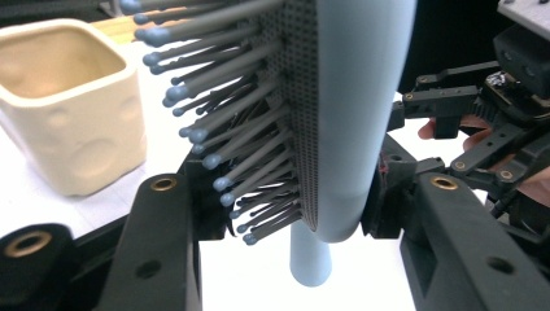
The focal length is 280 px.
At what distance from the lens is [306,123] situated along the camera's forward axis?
7.0 centimetres

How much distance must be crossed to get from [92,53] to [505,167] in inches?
11.98

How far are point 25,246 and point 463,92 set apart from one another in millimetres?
249

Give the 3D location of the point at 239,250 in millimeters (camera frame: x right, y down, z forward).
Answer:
(-32, 84, 247)

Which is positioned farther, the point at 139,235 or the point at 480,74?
the point at 480,74

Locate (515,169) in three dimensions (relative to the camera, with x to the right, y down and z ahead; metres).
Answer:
(0.137, 0.008, 0.160)

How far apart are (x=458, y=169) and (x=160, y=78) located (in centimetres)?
34.0

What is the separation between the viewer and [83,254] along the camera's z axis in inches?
2.68

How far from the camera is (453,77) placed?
0.216 metres

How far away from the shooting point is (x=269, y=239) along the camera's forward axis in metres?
0.261

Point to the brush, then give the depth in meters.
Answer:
(353, 117), 0.063 meters

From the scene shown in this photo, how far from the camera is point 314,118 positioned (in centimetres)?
6.8

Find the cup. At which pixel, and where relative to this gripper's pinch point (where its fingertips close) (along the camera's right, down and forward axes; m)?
(65,103), offset (-0.131, -0.027, 0.060)

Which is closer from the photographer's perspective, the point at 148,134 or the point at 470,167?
the point at 470,167

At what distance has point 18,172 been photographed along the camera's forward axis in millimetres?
241

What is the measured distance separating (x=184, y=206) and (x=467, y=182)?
173 mm

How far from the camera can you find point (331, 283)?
0.250 m

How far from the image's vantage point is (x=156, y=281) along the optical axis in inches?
2.04

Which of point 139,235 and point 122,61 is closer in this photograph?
point 139,235
